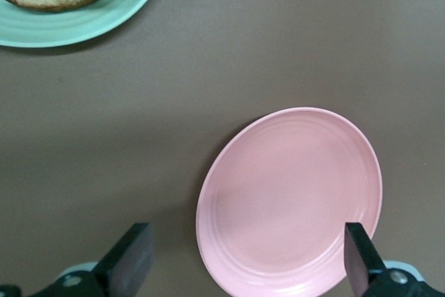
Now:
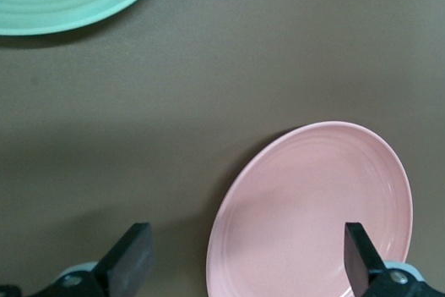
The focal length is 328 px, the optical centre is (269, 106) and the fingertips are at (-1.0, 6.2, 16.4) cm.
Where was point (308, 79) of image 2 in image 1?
[284, 70]
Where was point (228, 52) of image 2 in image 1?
[212, 50]
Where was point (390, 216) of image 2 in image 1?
[362, 191]
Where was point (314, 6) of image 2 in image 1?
[288, 7]
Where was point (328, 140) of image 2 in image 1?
[303, 124]
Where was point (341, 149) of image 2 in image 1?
[316, 131]
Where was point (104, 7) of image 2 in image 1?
[109, 20]
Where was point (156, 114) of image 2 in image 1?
[154, 104]
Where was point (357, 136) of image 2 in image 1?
[330, 120]
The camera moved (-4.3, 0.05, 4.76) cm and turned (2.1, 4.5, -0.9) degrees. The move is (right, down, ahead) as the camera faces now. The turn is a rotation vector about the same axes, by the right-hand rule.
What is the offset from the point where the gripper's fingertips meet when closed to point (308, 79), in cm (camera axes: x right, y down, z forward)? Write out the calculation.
Same point in image 1: (284, 70)
Lens distortion: small
Corrected for the turn = (284, 70) rotated by (-2.1, -4.5, 0.9) degrees = (259, 82)
Disparity in x = 259 - 308 = -49 px
Pixels from centre = 259 - 269 = -10 px
Depth = (focal length * move right - pixels from centre * move ahead) / disparity = (328 * (-4.3) - (-10) * 4.76) / (-49) = (-1410.4 - (-47.6)) / (-49) = -1362.8 / (-49) = 27.8 cm
Right of the camera = (x - centre x) * depth / focal length = (308 - 269) * 27.8 / 328 = 3.3 cm
Down from the camera = (y - centre y) * depth / focal length = (79 - 106) * 27.8 / 328 = -2.3 cm
From the fingertips = (right, down, depth) - fingertips = (3.3, -2.3, 27.8) - (-1.0, 6.2, 16.4) = (4.3, -8.5, 11.4) cm
Between the fingers? no
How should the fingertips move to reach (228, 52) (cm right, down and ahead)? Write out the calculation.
Same point in image 1: (212, 50)
Lens distortion: small
Corrected for the turn = (212, 50) rotated by (-2.1, -4.5, 0.9) degrees = (186, 60)
Disparity in x = 186 - 228 = -42 px
Pixels from centre = 186 - 269 = -83 px
Depth = (focal length * move right - pixels from centre * move ahead) / disparity = (328 * (-4.3) - (-83) * 4.76) / (-42) = (-1410.4 - (-395.08)) / (-42) = -1015.32 / (-42) = 24.2 cm
Right of the camera = (x - centre x) * depth / focal length = (228 - 269) * 24.2 / 328 = -3.0 cm
Down from the camera = (y - centre y) * depth / focal length = (52 - 106) * 24.2 / 328 = -4.0 cm
From the fingertips = (right, down, depth) - fingertips = (-3.0, -4.0, 24.2) - (-1.0, 6.2, 16.4) = (-2.0, -10.2, 7.8) cm
Between the fingers? no
